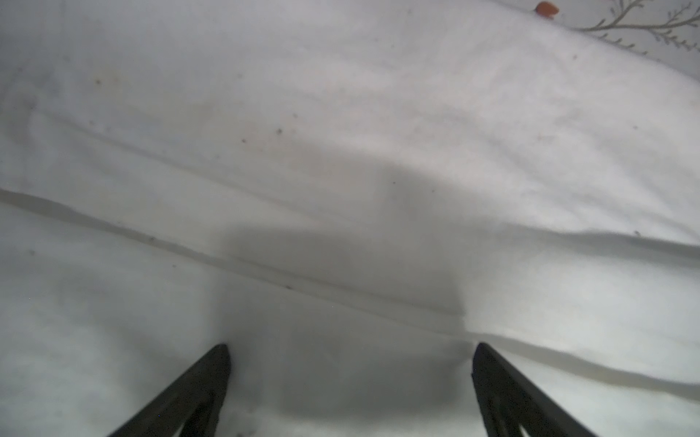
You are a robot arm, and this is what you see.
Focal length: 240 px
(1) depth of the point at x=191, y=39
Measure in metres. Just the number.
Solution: 0.105
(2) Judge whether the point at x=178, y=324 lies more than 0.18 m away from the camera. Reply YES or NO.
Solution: NO
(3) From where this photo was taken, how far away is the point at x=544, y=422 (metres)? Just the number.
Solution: 0.061
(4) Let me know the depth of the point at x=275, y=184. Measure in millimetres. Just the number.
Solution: 104
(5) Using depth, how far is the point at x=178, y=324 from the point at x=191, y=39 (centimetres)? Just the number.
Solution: 11.2
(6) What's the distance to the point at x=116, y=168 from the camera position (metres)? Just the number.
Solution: 0.100
